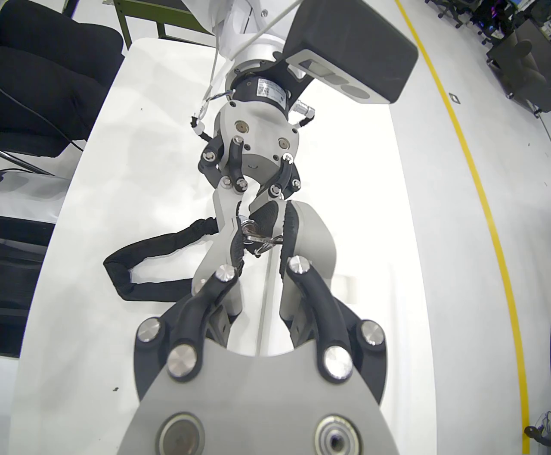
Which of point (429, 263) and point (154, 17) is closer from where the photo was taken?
point (154, 17)

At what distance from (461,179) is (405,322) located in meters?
1.723

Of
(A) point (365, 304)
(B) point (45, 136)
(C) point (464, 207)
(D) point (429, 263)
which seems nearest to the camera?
(A) point (365, 304)

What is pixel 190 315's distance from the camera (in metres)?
0.072

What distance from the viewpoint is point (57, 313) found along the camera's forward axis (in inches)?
10.04

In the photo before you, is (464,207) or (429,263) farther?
(464,207)

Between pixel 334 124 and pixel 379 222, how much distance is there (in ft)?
0.755

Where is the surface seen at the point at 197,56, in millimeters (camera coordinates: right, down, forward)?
(-145, -358, 431)

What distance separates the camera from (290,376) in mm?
57

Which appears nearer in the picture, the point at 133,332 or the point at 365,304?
the point at 133,332

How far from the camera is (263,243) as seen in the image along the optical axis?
0.522 feet

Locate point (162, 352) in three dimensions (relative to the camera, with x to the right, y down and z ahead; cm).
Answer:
(-3.4, 4.3, 6.7)

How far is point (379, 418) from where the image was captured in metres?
0.047

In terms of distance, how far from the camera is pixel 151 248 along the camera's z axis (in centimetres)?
28.5

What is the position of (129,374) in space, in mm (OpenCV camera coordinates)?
(-170, 192, 251)

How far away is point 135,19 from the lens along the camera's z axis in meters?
1.262

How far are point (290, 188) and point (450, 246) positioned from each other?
1.529 metres

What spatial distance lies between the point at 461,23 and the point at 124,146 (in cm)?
483.9

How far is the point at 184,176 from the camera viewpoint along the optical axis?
343mm

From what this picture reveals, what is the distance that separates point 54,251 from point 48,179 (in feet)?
1.315

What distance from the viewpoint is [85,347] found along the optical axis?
25.0 cm

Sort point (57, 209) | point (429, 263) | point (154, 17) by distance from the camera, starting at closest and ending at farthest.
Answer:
point (57, 209) < point (154, 17) < point (429, 263)

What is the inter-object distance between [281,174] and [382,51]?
0.329ft
